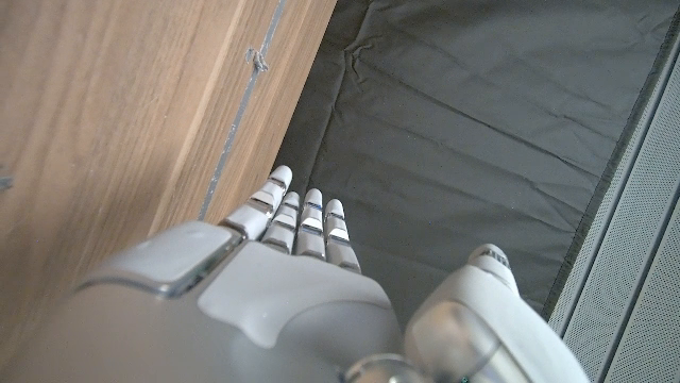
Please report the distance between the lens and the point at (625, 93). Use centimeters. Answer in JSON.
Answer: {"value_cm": 62.5}
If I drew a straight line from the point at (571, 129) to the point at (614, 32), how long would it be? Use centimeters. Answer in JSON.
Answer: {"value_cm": 24.3}
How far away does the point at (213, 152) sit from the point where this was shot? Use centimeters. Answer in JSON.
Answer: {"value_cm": 27.0}
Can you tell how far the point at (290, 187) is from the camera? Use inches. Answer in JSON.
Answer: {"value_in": 22.5}
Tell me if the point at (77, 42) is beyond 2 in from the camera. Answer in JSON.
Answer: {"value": true}
